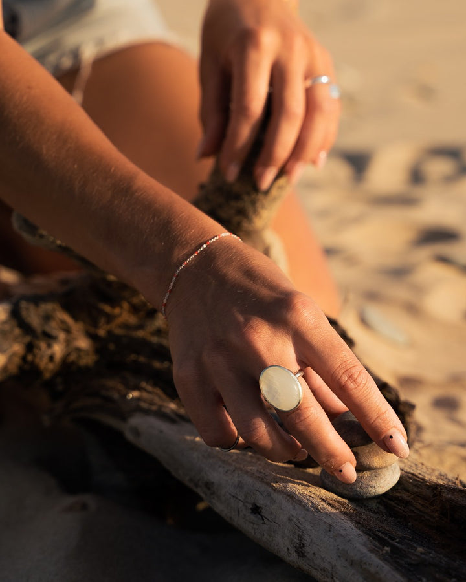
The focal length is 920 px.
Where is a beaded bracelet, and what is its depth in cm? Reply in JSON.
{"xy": [189, 260], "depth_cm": 47.6}
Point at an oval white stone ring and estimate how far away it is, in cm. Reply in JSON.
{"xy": [281, 387], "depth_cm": 43.0}
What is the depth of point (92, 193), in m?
0.505
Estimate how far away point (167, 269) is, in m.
0.481
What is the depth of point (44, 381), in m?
0.655
